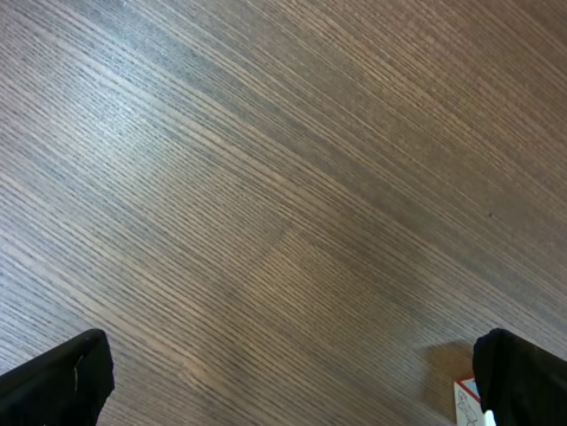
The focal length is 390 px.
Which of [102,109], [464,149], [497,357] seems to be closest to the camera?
[497,357]

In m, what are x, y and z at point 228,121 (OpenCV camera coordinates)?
(-0.028, -0.047, 0.198)

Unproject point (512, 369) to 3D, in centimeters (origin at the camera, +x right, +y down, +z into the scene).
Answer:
(5.0, 3.4, 8.1)

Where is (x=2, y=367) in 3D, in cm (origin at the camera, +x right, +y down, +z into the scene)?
(-13.9, 7.7, 19.5)

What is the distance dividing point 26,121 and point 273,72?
0.122m

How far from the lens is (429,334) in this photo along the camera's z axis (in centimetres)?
21.7

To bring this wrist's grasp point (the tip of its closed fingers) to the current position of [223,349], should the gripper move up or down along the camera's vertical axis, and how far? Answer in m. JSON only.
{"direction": "down", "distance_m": 0.039}

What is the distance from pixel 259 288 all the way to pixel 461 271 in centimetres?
11.6

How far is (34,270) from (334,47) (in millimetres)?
189

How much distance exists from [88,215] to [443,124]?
7.63 inches

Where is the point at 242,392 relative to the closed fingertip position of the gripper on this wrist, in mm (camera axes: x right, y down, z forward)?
(-25, 63, 113)

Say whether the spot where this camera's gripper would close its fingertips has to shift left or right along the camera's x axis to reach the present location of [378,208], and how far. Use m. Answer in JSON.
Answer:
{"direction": "right", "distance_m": 0.049}

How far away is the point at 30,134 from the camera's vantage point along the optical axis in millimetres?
189

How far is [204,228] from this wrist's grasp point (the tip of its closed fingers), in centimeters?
11.7

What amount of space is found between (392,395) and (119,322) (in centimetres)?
15.6

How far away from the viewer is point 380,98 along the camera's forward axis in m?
0.205

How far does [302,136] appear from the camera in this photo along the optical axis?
7.97 inches

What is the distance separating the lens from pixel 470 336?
8.66 inches

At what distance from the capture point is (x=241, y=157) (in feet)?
0.657

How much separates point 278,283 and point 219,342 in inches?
1.74

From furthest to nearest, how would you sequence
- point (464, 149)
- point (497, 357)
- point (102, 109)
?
point (464, 149), point (102, 109), point (497, 357)

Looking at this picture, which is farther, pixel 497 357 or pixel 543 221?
pixel 543 221

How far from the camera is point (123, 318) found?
199 millimetres

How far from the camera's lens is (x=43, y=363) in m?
0.075

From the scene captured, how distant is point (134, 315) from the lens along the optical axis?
20.0cm

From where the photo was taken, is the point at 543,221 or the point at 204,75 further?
the point at 543,221
